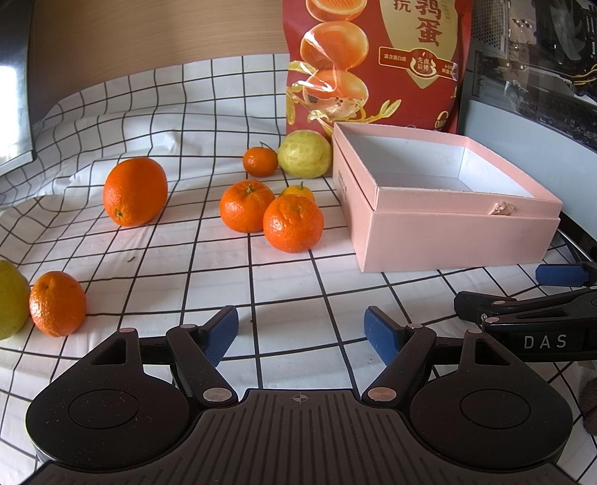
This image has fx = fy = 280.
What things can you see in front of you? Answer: I can see orange and yellow-green fruits, a pink box, a red package, a checked cloth and black gripper parts with blue tips.
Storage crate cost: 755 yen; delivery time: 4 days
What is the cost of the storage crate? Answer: 755 yen
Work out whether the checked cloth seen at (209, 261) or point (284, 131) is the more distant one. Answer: point (284, 131)
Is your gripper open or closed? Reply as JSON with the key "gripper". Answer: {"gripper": "open"}
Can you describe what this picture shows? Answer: A black gripper with blue-tipped fingers reaches over a white checked cloth holding several citrus fruits and an open pink box, with a red food package behind them.
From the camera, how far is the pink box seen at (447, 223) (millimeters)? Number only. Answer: 171
